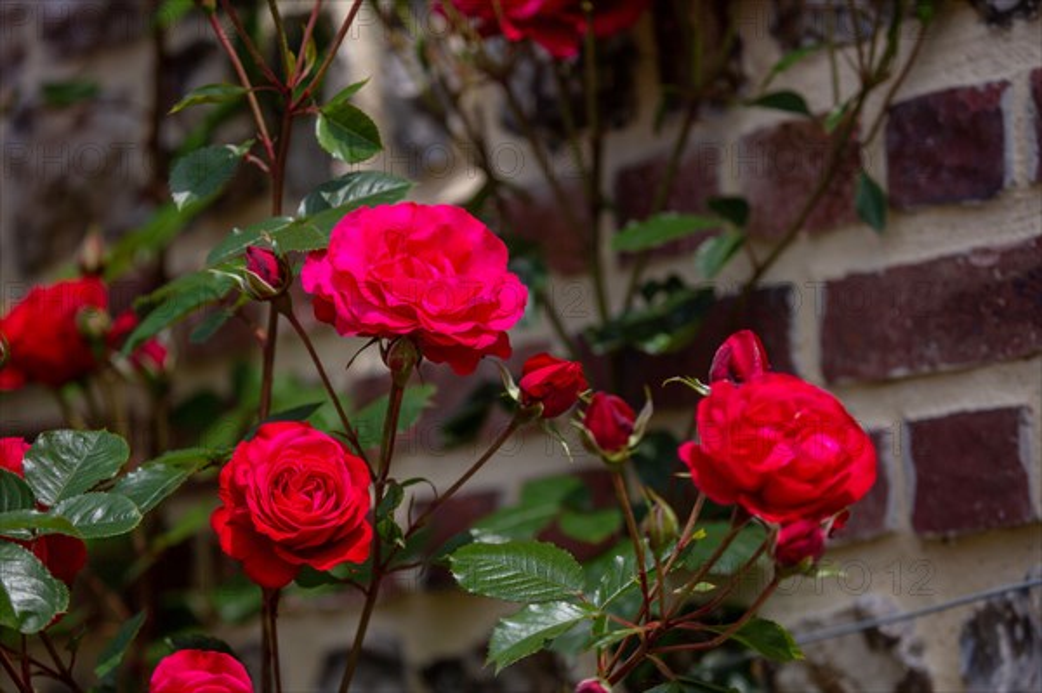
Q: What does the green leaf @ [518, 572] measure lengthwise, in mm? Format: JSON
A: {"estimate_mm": 48}
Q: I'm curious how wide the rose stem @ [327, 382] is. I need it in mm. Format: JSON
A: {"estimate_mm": 3}
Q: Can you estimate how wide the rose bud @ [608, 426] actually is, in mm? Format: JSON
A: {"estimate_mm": 18}
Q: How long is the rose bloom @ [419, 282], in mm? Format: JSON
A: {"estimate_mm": 79}
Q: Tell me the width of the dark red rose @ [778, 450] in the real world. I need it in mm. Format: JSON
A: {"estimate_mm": 60}
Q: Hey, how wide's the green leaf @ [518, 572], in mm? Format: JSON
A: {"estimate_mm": 21}
